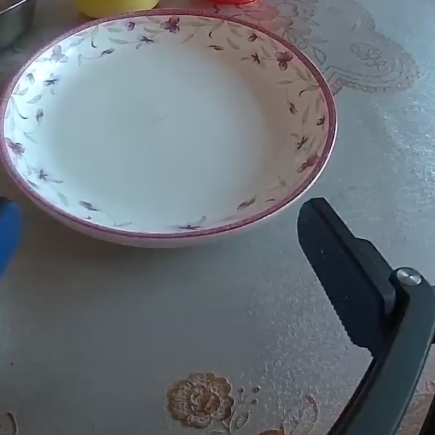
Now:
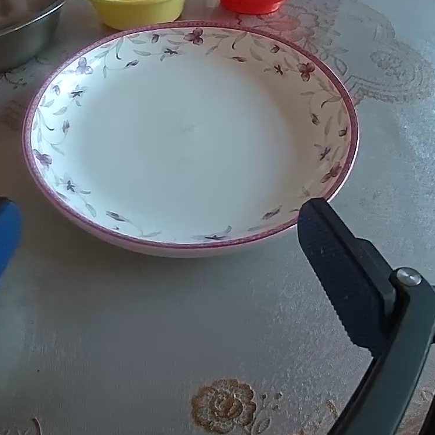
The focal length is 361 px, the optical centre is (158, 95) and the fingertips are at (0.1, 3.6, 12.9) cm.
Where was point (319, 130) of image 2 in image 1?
[296, 120]
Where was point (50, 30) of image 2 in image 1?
[26, 19]
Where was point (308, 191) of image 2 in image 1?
[284, 181]
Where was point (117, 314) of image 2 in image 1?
[90, 307]
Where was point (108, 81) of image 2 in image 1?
[83, 69]
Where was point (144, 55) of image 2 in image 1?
[120, 44]
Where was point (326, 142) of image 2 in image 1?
[303, 131]
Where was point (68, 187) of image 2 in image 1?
[40, 176]
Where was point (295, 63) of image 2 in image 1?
[273, 52]
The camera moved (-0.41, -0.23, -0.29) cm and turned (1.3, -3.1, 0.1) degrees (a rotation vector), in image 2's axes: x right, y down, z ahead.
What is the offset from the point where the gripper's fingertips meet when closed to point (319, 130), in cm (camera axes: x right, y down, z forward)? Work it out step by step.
Match in image 1: (296, 120)
Lens distortion: too large to triangulate
Depth by eye ≈ 21.1 cm
Right of the camera ≈ 10.2 cm
Down from the camera ≈ 2.2 cm
Offset = (right, down, depth) − fingertips = (10.2, 2.2, 21.1) − (0.1, 3.6, 12.9) = (10.1, -1.4, 8.2) cm
Between the fingers? no
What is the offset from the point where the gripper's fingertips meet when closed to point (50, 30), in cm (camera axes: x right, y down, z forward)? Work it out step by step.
Match in image 1: (26, 19)
Lens distortion: too large to triangulate
Depth by eye ≈ 31.0 cm
Right of the camera ≈ -9.7 cm
Down from the camera ≈ -5.8 cm
Offset = (right, down, depth) − fingertips = (-9.7, -5.8, 31.0) − (0.1, 3.6, 12.9) = (-9.8, -9.4, 18.1) cm
Between the fingers? no
